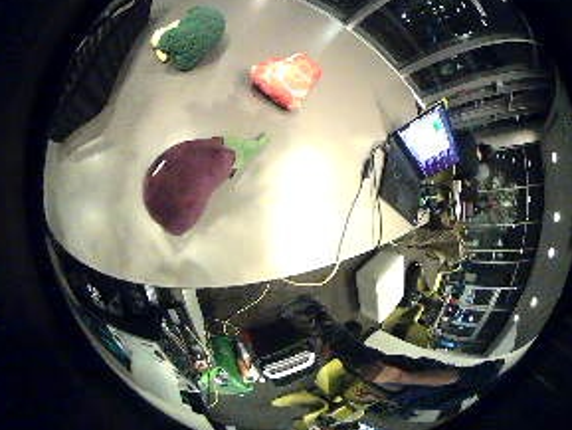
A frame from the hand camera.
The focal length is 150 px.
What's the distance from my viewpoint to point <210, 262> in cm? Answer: 23.2 cm.
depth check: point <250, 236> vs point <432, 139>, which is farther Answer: Point <432, 139>.
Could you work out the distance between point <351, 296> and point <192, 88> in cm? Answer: 175.5 cm.
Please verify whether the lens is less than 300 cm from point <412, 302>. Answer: Yes.
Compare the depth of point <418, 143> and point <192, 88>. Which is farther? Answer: Point <418, 143>.
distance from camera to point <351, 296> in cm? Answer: 133.5 cm.
